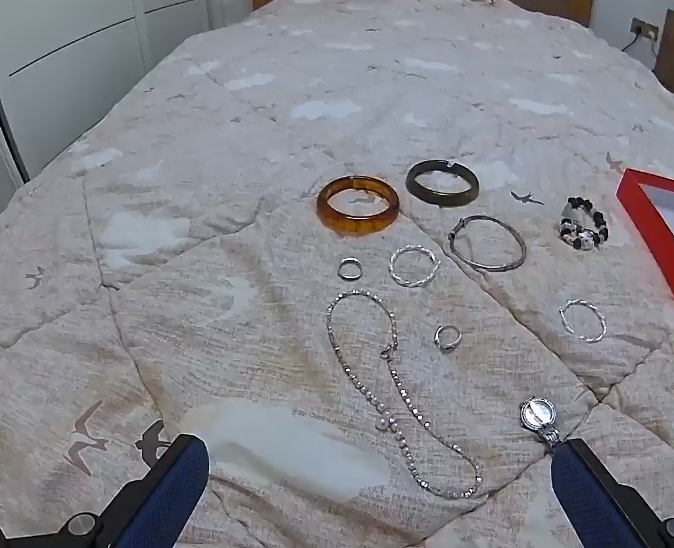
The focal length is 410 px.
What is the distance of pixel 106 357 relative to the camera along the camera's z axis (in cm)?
27.6

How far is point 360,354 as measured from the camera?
0.897ft

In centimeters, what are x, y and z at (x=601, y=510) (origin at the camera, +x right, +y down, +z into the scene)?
(5.7, 5.0, 6.3)

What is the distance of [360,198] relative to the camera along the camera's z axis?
1.256 feet

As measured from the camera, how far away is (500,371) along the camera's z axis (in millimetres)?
255

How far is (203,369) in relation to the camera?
27.0cm

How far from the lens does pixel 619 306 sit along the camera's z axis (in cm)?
27.1

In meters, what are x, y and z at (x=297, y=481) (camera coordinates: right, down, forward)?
(-0.024, 0.115, 0.205)

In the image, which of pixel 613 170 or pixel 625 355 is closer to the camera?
pixel 625 355

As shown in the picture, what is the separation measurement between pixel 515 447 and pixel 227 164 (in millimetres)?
406

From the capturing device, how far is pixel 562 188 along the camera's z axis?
1.280 feet

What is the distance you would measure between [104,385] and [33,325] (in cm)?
13.4

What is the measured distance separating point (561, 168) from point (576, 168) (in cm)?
2.4

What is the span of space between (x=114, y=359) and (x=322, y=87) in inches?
21.95

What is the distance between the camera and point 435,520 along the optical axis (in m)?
0.188

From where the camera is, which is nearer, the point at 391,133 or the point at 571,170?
the point at 571,170

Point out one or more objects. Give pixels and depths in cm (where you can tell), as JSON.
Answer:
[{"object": "watch", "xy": [541, 421], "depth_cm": 22.4}, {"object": "amber bangle", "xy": [358, 202]}, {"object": "thin silver bangle", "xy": [488, 243]}, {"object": "beaded bracelet", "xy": [584, 224]}, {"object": "long chain necklace", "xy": [397, 395]}, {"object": "dark bangle", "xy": [442, 183]}]
